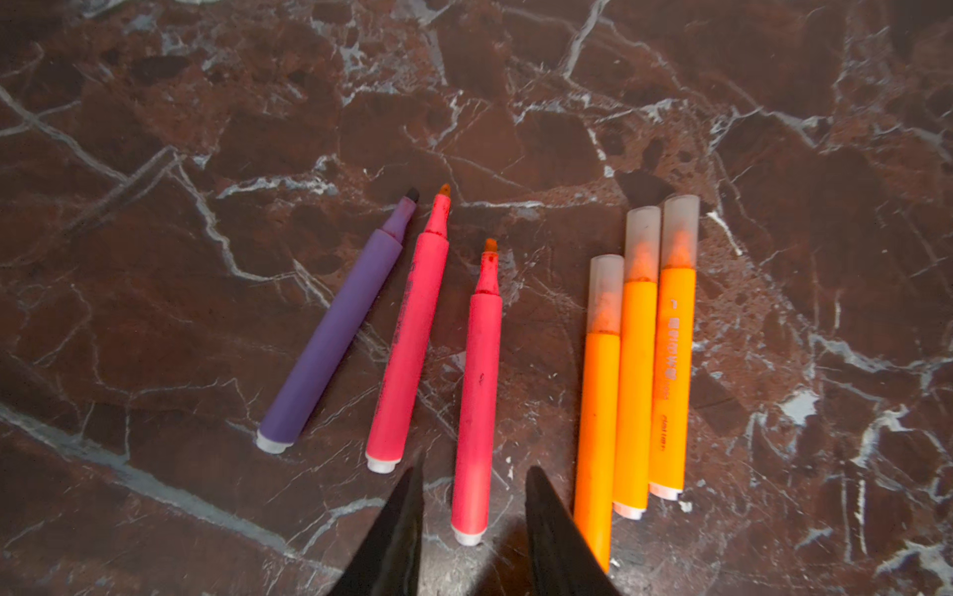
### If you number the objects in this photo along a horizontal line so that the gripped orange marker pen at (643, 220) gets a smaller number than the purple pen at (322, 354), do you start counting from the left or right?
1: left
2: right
2

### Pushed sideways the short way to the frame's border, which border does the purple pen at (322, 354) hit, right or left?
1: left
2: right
1

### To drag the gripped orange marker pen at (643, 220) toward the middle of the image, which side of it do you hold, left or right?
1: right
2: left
2

